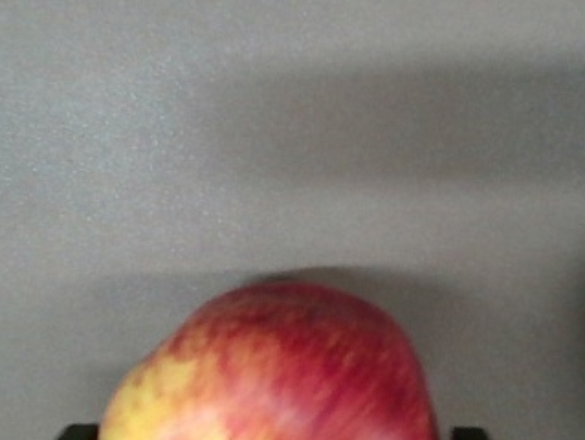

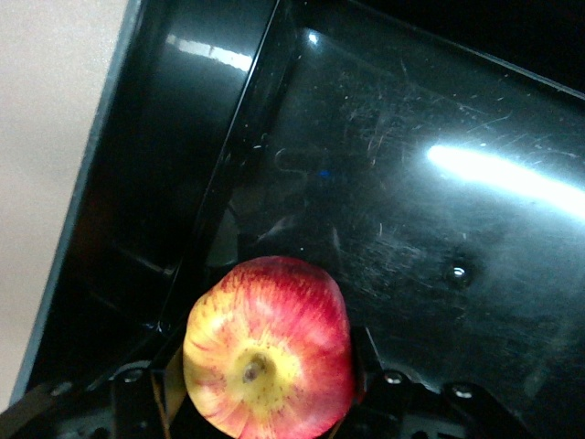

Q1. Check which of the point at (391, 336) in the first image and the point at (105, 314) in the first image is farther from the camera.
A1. point at (105, 314) in the first image

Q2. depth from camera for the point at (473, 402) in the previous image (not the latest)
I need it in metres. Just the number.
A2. 0.18

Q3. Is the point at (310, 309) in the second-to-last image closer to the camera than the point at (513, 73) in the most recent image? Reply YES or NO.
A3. YES

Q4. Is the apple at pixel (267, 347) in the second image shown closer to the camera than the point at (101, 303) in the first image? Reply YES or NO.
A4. YES

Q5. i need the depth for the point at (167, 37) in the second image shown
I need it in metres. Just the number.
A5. 0.11

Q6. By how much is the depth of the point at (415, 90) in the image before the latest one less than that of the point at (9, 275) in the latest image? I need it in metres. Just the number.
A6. 0.05

